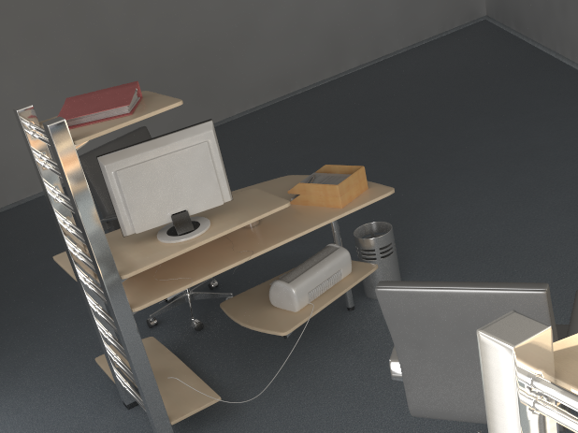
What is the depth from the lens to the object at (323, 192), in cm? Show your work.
Opposite edges: (289, 189), (366, 189)
Real size across the line of sight ≈ 37.3 cm
Size in pixels = 366 - 289 = 77 px
Focal length ≈ 830 px
Distance = focal length × real size / size in pixels = 830 × 37.3 / 77 = 402.1 cm
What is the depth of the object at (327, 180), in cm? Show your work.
Opposite edges: (290, 189), (366, 189)
Real size across the line of sight ≈ 36.5 cm
Size in pixels = 366 - 290 = 76 px
Distance = focal length × real size / size in pixels = 830 × 36.5 / 76 = 398.6 cm
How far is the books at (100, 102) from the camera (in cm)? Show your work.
Opposite edges: (59, 115), (141, 95)
Real size across the line of sight ≈ 34.6 cm
Size in pixels = √((141 - 59)² + (115 - 95)²) = 84 px
Distance = focal length × real size / size in pixels = 830 × 34.6 / 84 = 341.9 cm
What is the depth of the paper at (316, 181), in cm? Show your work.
Opposite edges: (294, 186), (350, 189)
Real size across the line of sight ≈ 27.2 cm
Size in pixels = √((350 - 294)² + (189 - 186)²) = 56 px
Distance = focal length × real size / size in pixels = 830 × 27.2 / 56 = 403.1 cm
